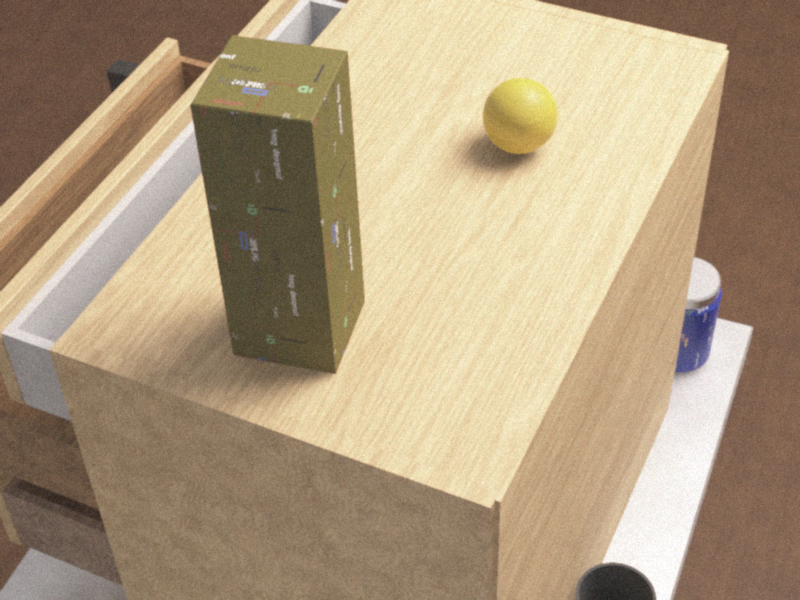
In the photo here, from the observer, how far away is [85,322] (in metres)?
0.95

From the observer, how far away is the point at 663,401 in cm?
141.2

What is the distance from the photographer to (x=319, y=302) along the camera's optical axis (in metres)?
0.86

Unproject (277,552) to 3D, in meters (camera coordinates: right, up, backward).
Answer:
(-0.087, -0.179, -0.980)

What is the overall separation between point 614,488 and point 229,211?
57.9 cm

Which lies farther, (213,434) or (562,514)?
(562,514)

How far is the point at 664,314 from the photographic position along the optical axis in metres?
1.24

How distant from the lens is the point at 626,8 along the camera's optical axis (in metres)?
3.28

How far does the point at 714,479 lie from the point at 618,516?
1017mm

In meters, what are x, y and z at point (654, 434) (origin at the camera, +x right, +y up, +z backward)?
(0.261, -0.138, -1.423)

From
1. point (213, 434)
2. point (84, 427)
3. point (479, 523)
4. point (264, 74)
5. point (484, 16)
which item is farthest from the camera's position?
point (484, 16)

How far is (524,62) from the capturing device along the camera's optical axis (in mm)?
1138

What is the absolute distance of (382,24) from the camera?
1182 mm

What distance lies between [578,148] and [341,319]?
0.27 meters

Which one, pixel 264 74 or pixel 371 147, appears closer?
pixel 264 74

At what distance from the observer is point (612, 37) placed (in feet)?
3.80

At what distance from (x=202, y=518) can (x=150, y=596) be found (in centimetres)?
16.5
